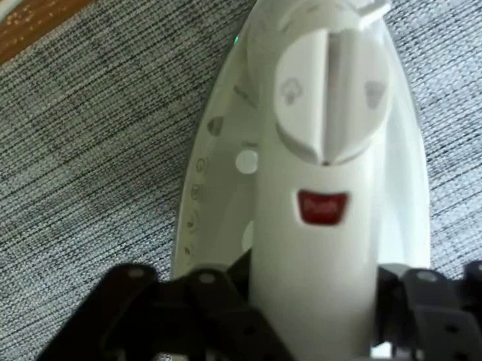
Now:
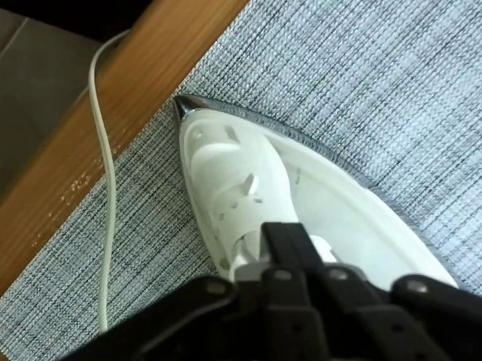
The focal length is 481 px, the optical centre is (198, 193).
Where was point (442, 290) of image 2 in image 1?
on the gripper
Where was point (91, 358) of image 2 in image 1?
on the gripper
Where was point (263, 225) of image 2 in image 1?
moved
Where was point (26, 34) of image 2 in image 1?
out of view
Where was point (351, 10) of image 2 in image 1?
out of view
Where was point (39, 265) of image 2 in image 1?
out of view
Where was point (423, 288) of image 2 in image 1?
on the gripper
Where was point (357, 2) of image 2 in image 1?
out of view
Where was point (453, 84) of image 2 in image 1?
out of view
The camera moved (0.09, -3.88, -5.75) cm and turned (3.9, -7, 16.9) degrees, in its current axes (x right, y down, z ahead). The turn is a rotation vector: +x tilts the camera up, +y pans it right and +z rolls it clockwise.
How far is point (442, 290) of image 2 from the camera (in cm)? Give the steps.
Match in image 1: it moves with the camera, so can't triangulate
Estimated depth: about 11.8 cm
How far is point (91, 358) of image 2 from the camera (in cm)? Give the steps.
Match in image 1: it moves with the camera, so can't triangulate
Estimated depth: about 9.5 cm
